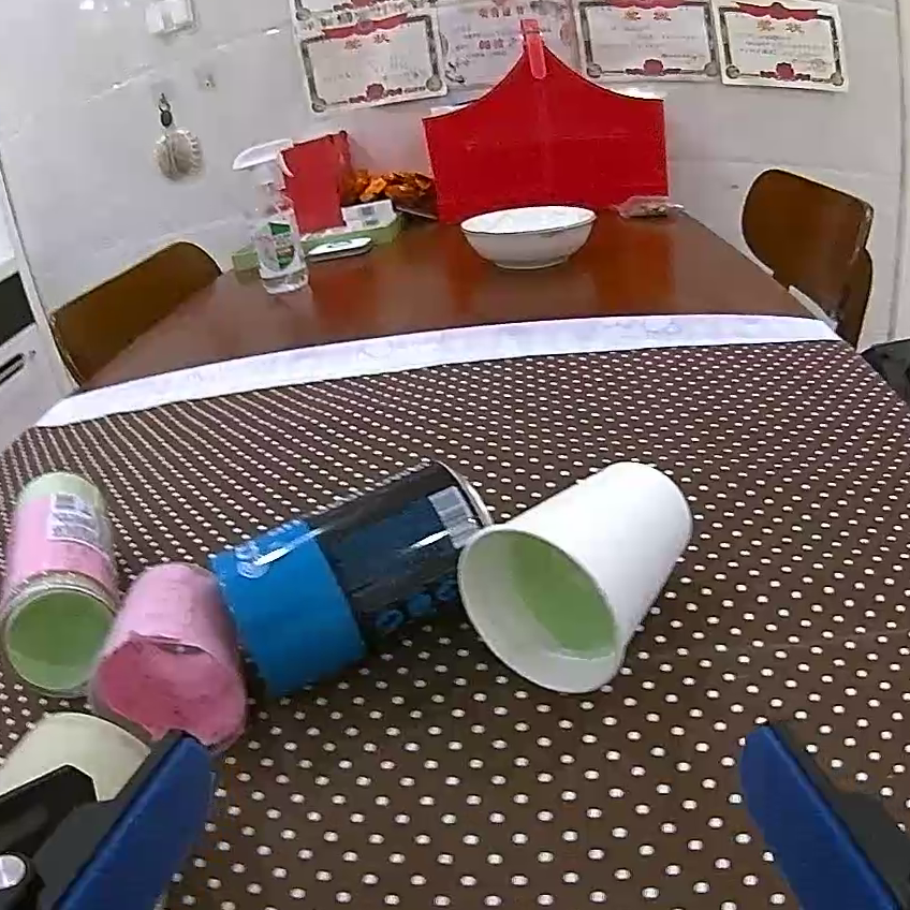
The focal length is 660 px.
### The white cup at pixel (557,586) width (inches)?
2.5 inches

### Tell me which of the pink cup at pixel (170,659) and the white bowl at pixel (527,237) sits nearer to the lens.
the pink cup

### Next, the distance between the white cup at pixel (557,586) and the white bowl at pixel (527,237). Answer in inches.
23.2 inches

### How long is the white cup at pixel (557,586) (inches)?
4.0 inches

